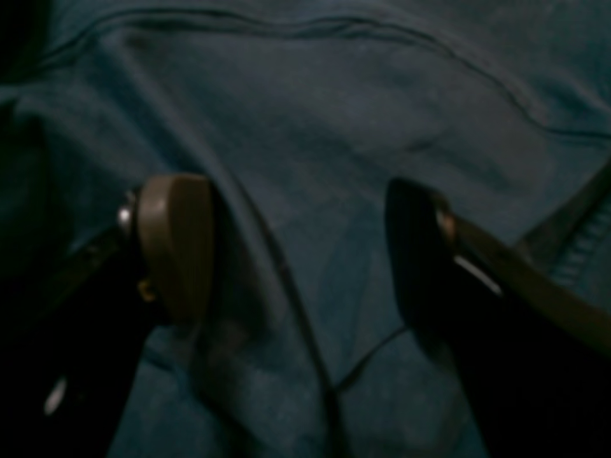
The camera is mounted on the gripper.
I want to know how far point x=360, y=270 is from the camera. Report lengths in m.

0.106 meters

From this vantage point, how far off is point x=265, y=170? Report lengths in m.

0.108 meters

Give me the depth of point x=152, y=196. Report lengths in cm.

7.3 centimeters

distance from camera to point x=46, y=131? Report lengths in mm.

101 millimeters

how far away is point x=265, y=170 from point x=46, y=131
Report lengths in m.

0.065 meters

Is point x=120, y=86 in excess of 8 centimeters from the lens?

Yes

